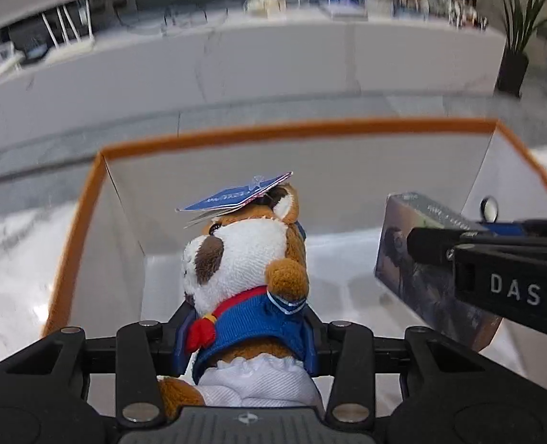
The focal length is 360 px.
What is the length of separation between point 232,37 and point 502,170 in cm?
109.4

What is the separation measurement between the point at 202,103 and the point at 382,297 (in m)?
1.178

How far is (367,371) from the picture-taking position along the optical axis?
7.8cm

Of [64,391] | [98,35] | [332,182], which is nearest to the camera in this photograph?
[64,391]

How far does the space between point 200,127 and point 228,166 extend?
1.028 m

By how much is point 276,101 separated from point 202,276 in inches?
49.61

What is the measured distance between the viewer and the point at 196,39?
1.087m

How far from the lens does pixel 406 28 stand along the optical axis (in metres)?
1.154

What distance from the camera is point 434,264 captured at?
16.5 cm

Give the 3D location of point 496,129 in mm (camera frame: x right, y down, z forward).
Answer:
(178, -72, 236)

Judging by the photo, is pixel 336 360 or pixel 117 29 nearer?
pixel 336 360

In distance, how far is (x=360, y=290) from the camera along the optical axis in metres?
0.265

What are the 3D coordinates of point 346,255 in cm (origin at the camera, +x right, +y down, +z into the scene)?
(5.9, 2.7, 28.7)

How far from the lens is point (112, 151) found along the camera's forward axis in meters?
0.209

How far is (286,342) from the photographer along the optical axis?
0.360 feet

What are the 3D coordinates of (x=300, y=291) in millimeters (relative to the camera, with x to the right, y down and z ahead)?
(9, 23, 115)

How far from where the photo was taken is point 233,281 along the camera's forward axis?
0.126 m

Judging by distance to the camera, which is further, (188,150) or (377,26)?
(377,26)

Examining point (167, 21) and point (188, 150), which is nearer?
point (188, 150)

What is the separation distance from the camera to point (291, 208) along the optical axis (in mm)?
153

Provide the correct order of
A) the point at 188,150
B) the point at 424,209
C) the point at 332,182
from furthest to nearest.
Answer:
the point at 332,182 > the point at 188,150 > the point at 424,209

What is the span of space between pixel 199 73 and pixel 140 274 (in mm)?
1097

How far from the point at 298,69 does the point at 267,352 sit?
4.207 feet
